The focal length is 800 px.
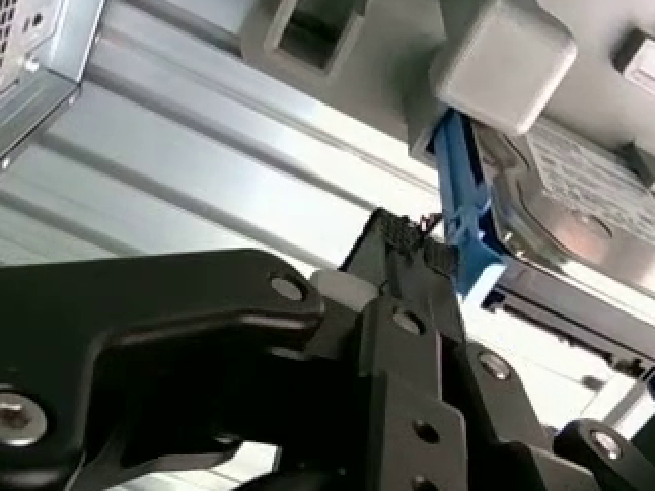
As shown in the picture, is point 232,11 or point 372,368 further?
point 232,11

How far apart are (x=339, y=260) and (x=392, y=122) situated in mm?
76

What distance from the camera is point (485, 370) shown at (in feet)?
0.415

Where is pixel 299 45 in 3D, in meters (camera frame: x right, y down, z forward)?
(-0.011, -0.076, 0.315)

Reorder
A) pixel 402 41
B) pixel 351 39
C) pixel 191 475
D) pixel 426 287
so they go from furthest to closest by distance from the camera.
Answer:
1. pixel 191 475
2. pixel 402 41
3. pixel 351 39
4. pixel 426 287

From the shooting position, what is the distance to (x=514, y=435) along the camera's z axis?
0.108 metres

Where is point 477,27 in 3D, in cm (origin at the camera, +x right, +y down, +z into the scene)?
(3.7, -5.3, 20.0)

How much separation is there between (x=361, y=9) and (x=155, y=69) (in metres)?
0.103

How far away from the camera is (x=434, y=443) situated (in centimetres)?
9.3

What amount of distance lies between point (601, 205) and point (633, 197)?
1.48 inches

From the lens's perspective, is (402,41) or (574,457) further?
(402,41)

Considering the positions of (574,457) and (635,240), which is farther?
(635,240)

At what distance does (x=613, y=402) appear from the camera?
0.428 metres

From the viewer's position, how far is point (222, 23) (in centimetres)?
34.9

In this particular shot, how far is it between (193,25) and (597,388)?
275 mm

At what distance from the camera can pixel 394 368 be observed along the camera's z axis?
11.0 cm

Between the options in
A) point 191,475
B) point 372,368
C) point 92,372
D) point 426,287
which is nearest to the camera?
point 92,372

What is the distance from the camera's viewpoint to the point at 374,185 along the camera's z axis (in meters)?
0.379

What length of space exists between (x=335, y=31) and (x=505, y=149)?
3.53 inches

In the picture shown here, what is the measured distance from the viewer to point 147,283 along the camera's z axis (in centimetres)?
10.0

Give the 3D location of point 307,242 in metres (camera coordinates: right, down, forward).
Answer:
(-0.010, -0.001, 0.396)

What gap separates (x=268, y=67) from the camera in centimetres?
35.2

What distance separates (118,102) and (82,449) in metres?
0.316
